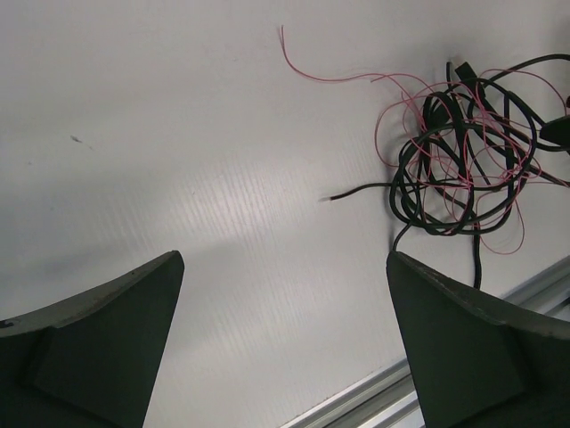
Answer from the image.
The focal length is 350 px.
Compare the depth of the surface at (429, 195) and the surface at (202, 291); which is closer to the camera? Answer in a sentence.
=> Depth-wise, of the surface at (429, 195) and the surface at (202, 291), the nearer is the surface at (202, 291).
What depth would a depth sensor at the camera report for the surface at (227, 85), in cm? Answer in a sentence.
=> The surface at (227, 85) has a depth from the camera of 28.0 cm.
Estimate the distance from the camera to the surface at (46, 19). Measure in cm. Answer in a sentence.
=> Along the camera's viewing axis, the surface at (46, 19) is 23.6 cm out.
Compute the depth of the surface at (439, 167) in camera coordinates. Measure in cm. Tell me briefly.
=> The surface at (439, 167) sits 35.7 cm from the camera.
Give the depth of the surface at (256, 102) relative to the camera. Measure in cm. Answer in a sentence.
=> The distance between the lens and the surface at (256, 102) is 28.8 cm.
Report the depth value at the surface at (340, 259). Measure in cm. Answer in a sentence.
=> The estimated depth of the surface at (340, 259) from the camera is 31.7 cm.
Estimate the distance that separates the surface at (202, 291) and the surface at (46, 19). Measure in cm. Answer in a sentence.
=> Measured point to point, the surface at (202, 291) and the surface at (46, 19) are 21.9 cm apart.
